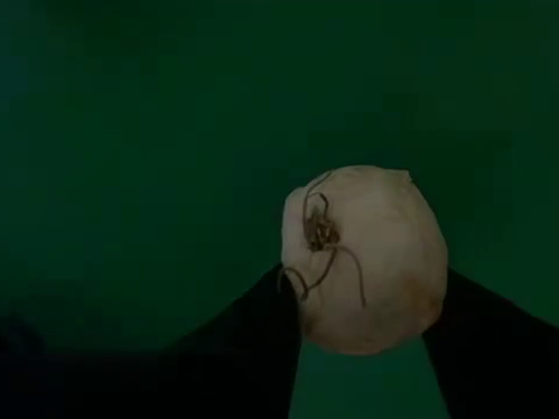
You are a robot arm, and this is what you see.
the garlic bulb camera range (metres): 0.081
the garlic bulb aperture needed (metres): 0.036
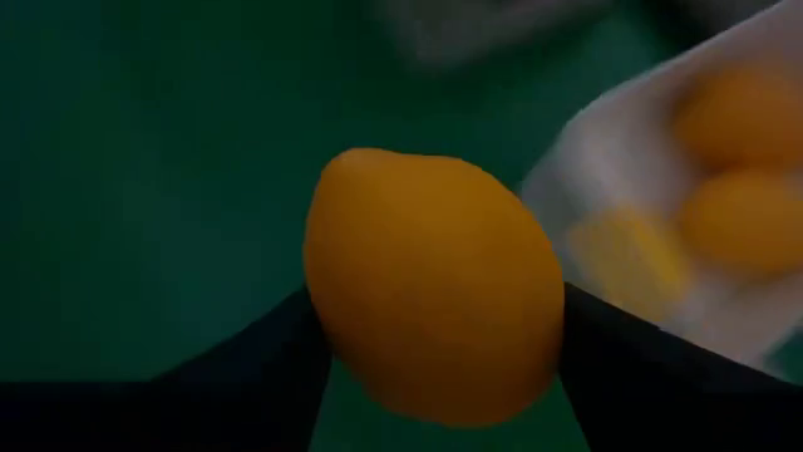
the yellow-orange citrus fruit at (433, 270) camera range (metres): 0.076
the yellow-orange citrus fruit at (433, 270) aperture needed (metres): 0.058
